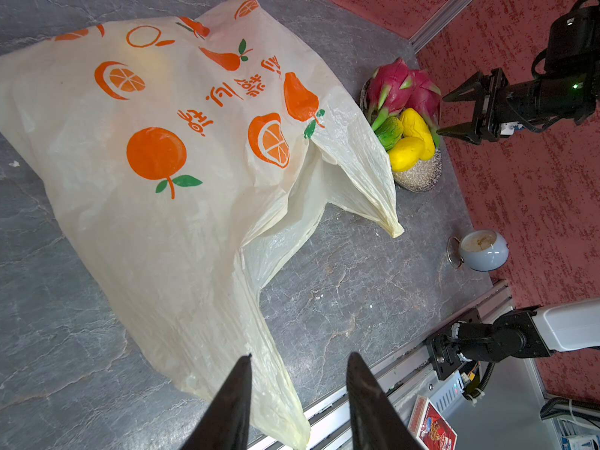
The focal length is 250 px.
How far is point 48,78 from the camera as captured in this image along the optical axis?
0.177 metres

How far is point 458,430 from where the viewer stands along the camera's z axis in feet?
1.492

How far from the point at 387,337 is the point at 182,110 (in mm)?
421

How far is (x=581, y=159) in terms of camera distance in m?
0.563

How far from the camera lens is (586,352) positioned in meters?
0.591

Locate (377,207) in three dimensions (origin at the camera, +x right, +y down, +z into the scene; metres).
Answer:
(0.092, -0.019, 0.303)

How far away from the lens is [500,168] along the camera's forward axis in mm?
683

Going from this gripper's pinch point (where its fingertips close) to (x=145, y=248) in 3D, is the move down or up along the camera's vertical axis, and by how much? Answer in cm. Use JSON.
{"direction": "up", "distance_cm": 3.6}

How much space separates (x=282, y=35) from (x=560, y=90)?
401 mm

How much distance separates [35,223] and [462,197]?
83.8cm

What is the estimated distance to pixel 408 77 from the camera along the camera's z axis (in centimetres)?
49.3

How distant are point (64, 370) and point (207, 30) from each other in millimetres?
340

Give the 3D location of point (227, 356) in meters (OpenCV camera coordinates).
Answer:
(-0.045, 0.076, 0.156)

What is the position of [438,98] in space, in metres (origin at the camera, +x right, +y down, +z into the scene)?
(0.310, -0.266, 0.564)

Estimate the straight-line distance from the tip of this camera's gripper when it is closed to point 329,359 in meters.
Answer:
0.295

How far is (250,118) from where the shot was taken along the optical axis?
0.728ft

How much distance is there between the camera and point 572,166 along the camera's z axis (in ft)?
1.885

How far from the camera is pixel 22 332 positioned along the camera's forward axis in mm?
212

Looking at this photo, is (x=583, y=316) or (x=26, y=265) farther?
(x=583, y=316)

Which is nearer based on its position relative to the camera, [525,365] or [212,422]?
[212,422]

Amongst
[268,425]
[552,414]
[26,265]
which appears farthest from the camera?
[552,414]

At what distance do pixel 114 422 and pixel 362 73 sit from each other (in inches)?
27.10

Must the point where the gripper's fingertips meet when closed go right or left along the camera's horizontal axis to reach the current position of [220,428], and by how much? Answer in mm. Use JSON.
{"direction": "left", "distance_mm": 20}

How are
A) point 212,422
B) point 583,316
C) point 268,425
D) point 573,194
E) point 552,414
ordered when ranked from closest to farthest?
point 212,422, point 268,425, point 583,316, point 573,194, point 552,414

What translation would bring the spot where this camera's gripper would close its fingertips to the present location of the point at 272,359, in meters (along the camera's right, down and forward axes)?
(-0.017, 0.030, 0.065)

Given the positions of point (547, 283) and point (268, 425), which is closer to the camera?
point (268, 425)

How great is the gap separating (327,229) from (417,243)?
23.8 centimetres
